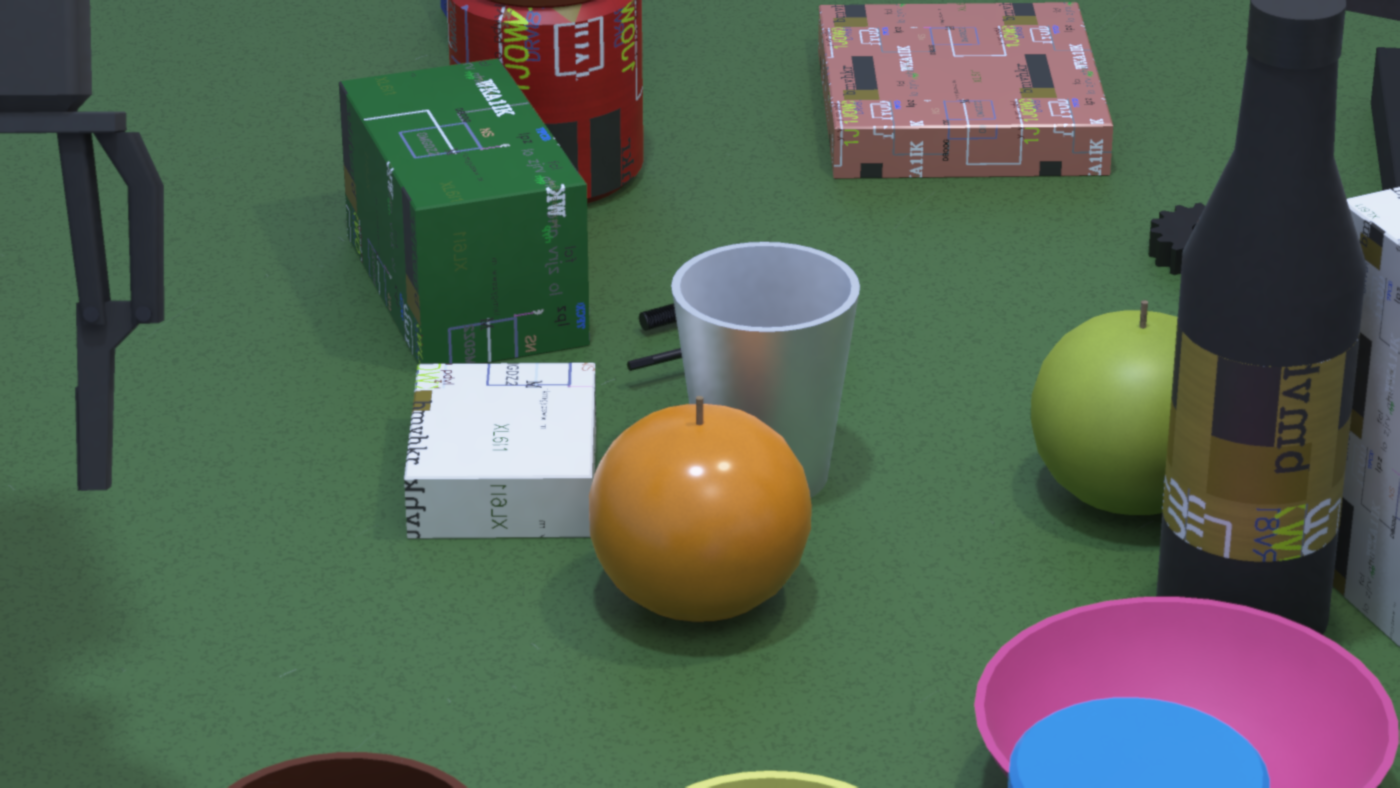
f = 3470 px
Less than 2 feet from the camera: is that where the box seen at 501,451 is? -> nope
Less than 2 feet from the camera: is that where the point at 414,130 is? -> nope
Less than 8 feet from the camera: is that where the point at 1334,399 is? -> yep
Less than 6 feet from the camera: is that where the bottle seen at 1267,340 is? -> yep
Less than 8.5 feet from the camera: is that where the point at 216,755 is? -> yep
